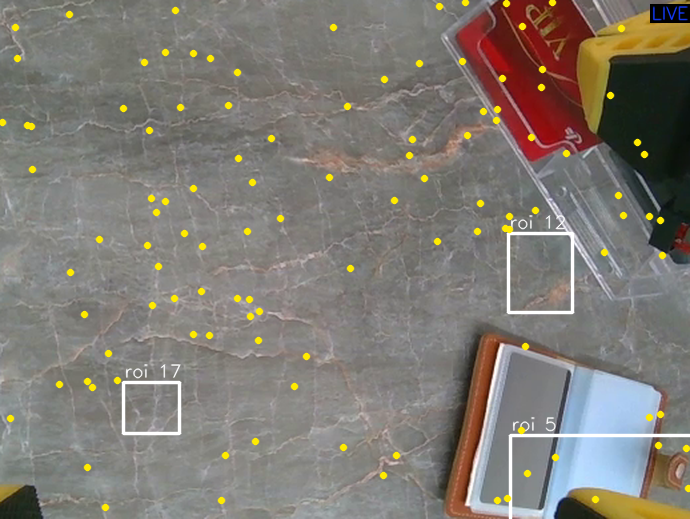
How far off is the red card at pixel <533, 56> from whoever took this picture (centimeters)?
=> Roughly 27.1 centimeters.
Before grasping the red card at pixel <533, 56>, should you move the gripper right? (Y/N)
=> Y.
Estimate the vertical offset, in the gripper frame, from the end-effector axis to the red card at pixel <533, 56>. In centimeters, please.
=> 7.6 centimeters up.
